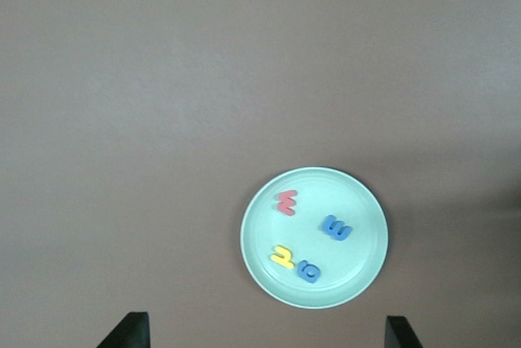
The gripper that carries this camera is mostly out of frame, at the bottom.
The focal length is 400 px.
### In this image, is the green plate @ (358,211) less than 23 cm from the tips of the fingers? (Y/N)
N

